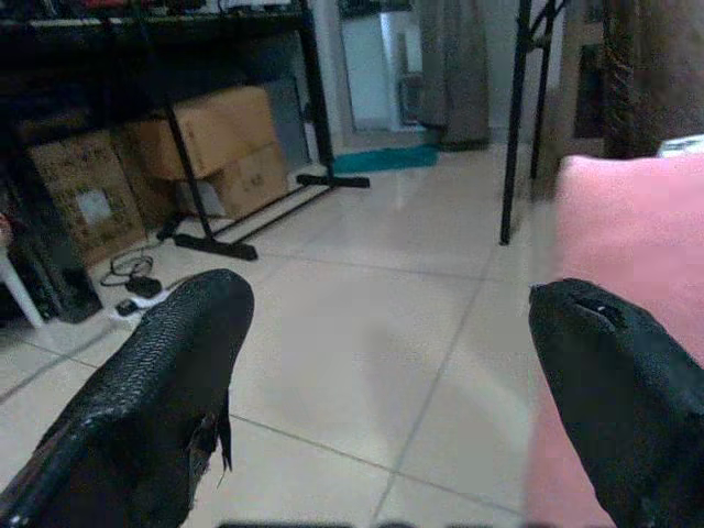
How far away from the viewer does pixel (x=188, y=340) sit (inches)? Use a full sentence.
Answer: The estimated depth of pixel (x=188, y=340) from the camera is 2.8 inches.
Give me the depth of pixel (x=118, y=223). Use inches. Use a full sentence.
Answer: The camera is separated from pixel (x=118, y=223) by 58.9 inches.
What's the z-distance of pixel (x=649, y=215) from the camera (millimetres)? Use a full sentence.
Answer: Seen from the camera, pixel (x=649, y=215) lies at a depth of 291 millimetres.
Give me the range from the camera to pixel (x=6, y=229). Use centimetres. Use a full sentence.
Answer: Relative to the camera, pixel (x=6, y=229) sits at a depth of 101.2 centimetres.
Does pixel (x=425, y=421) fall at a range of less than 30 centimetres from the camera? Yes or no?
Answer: no
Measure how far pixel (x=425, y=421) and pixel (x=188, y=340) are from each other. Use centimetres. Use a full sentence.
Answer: A straight line from pixel (x=425, y=421) to pixel (x=188, y=340) would be 73.2 centimetres long.
